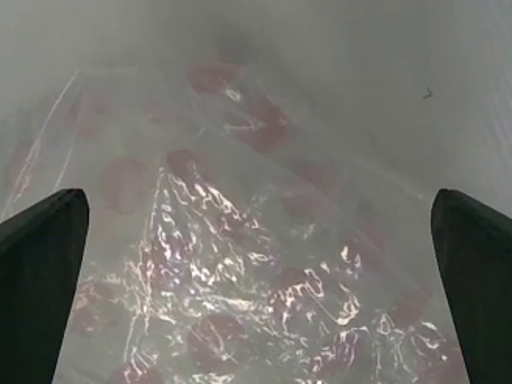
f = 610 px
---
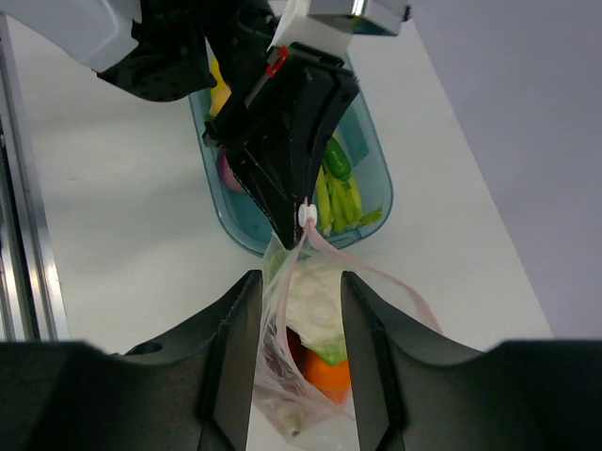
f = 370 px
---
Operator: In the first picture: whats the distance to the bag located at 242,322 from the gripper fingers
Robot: 0.185m
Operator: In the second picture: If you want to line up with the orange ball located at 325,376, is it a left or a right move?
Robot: Right
